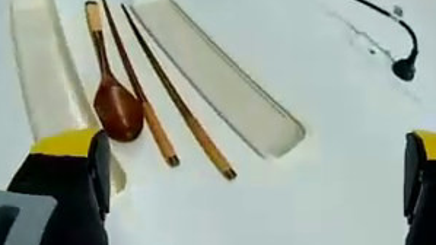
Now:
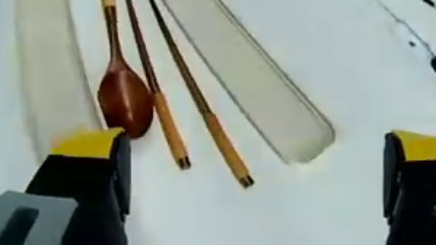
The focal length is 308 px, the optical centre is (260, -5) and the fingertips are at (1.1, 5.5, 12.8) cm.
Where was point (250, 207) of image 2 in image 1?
[234, 197]
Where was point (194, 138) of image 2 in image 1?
[180, 140]
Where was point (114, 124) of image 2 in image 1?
[110, 129]
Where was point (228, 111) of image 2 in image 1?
[208, 116]
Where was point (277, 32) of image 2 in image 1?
[247, 48]
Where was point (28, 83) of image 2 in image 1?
[29, 99]
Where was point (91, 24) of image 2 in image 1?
[81, 46]
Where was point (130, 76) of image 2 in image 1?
[120, 89]
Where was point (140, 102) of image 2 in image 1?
[132, 111]
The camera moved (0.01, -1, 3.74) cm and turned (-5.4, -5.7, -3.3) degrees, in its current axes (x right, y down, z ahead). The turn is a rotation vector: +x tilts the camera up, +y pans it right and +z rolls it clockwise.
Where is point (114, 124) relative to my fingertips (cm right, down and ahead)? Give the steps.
Same point in image 1: (110, 129)
Lens distortion: significant, but it mostly cancels in the depth
With the camera's turn undone = (110, 129) rotated by (5.4, 5.7, 3.3) degrees = (144, 84)
Disparity in y = 84 − 124 = -40 px
Pixels from centre = 84 − (-5) = 89 px
Depth = (focal length × move down − pixels from centre × move ahead) / disparity = (308 × (-1) − 89 × 3.74) / (-40) = (-308 − 332.86) / (-40) = -640.86 / (-40) = 16.0 cm
Right of the camera ≈ -8.9 cm
Down from the camera ≈ 7.8 cm
Offset = (right, down, depth) − fingertips = (-8.9, 7.8, 16.0) − (1.1, 5.5, 12.8) = (-10.0, 2.3, 3.2) cm
Between the fingers? no
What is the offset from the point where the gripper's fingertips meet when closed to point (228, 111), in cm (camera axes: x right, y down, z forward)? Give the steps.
Same point in image 1: (208, 116)
Lens distortion: too large to triangulate
Depth by eye ≈ 22.2 cm
Right of the camera ≈ -2.4 cm
Down from the camera ≈ 8.8 cm
Offset = (right, down, depth) − fingertips = (-2.4, 8.8, 22.2) − (1.1, 5.5, 12.8) = (-3.5, 3.3, 9.4) cm
Between the fingers? no
